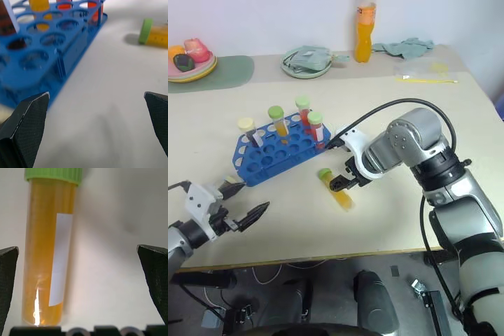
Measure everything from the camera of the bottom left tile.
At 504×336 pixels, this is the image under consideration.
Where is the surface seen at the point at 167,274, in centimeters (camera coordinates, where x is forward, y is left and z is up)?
(8.2, -3.4, -0.9)

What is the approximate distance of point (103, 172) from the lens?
0.124 meters

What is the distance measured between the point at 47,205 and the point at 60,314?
79mm

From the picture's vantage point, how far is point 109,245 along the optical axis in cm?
13.3

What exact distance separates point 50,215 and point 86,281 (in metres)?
0.057

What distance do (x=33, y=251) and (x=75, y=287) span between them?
45 mm

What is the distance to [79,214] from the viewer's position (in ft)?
0.432

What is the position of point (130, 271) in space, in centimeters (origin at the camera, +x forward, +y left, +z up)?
(13.3, -3.2, -1.3)

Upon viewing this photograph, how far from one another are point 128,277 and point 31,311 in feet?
0.233

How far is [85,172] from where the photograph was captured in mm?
126

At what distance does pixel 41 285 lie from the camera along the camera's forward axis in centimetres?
12.3

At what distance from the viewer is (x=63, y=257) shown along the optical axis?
124 mm

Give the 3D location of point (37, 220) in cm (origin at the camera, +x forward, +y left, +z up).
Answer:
(11.4, 2.9, 1.9)

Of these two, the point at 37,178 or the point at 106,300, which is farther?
the point at 106,300

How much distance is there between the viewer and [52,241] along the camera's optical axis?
0.382 feet

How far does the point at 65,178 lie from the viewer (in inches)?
4.22

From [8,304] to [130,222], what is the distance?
0.090m

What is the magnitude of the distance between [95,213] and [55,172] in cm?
4.0

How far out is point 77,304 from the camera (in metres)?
0.145
